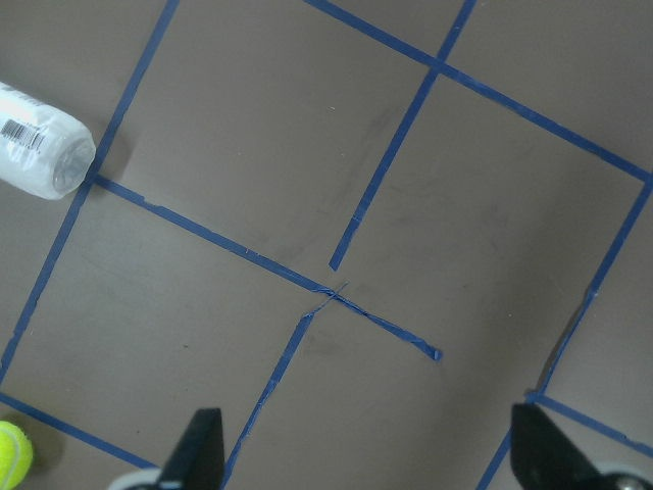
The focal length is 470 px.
Give the depth of the surface at [532, 216] relative to the camera.
=> about 45.5 cm
Depth estimate for the surface at [194, 223], please.
=> about 45.3 cm
Compare the depth of the surface at [63, 153] and the surface at [3, 362]. Which is farther?
=> the surface at [3, 362]
Estimate how far the surface at [449, 126] lies from the surface at [161, 401] in the physical scene.
=> about 38.8 cm
Report the depth value at the surface at [161, 401].
=> about 47.0 cm
From the camera, how far is the surface at [449, 126]?
=> about 44.6 cm
Estimate the distance that separates the surface at [63, 153] and the surface at [194, 223].
=> about 12.3 cm
